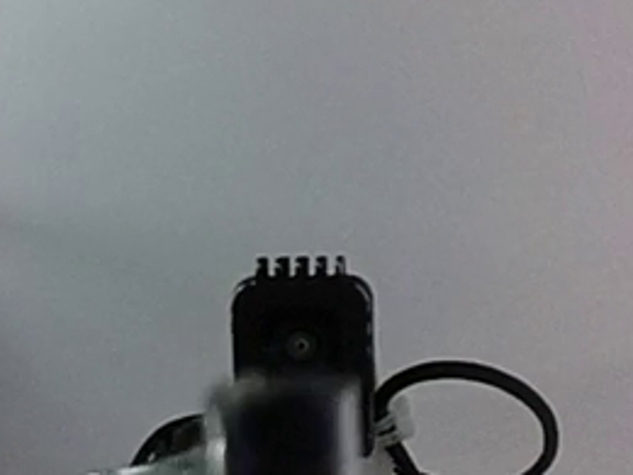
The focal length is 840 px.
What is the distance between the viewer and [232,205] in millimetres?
608

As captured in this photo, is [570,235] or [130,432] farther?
[130,432]

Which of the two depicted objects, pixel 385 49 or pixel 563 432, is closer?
pixel 563 432

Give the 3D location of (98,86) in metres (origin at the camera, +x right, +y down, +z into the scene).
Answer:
(-0.173, -0.121, 0.647)

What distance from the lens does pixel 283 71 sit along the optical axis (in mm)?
615

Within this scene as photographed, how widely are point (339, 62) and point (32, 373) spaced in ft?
1.10

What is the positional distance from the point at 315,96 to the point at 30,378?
1.014ft

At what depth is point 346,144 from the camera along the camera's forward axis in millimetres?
597

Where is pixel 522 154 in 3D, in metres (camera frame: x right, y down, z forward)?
(0.143, -0.057, 0.569)

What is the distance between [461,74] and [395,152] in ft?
0.24

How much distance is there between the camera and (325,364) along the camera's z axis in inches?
8.04

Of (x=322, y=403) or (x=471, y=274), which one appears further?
(x=471, y=274)

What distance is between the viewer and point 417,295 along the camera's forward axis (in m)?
0.57

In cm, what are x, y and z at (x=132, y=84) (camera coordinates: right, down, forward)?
(-14.4, -12.1, 64.1)

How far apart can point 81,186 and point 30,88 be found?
0.10 m

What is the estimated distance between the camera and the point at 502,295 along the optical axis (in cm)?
55.9

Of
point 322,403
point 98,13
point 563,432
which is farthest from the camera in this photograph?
point 98,13

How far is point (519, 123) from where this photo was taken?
0.57m

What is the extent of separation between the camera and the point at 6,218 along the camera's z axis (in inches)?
25.55

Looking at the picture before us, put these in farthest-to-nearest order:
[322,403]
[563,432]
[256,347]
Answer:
1. [563,432]
2. [256,347]
3. [322,403]

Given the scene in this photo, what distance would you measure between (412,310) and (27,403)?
305 millimetres

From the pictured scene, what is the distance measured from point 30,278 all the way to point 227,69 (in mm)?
226

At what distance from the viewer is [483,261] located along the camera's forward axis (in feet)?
1.85
